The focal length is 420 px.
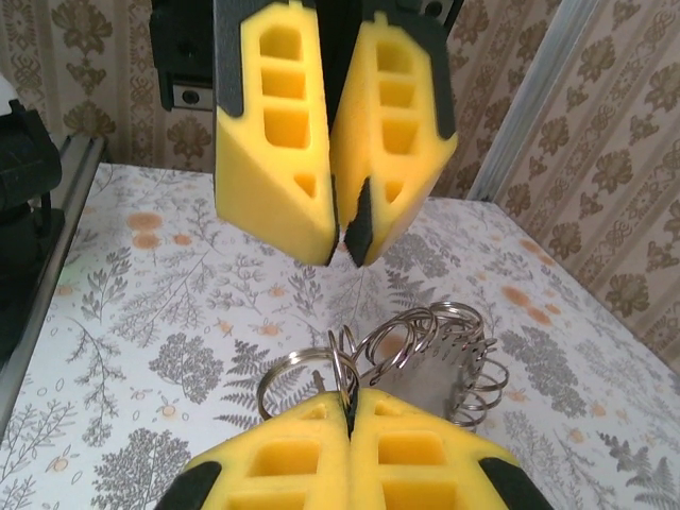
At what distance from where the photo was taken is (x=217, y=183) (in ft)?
0.343

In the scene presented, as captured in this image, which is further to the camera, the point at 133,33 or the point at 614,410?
the point at 133,33

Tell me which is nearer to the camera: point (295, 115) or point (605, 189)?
point (295, 115)

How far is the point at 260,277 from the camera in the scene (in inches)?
18.52

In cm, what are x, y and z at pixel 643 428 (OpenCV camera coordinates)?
(31.7, 18.4, 43.3)

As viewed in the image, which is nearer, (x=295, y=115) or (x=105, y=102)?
(x=295, y=115)

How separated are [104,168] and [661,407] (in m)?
0.760

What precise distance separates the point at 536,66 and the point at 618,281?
1.353ft

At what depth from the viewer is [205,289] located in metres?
0.432

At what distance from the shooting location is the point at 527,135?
0.823 meters

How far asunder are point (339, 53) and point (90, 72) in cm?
59.9

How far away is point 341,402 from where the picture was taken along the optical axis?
3.26 inches

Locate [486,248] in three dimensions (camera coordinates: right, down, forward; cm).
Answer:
(23.3, -1.1, 67.4)

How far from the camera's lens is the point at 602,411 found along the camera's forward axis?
438 mm

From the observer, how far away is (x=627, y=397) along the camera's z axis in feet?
1.534

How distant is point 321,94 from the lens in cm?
10.1

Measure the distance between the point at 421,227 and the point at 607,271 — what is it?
0.306 meters
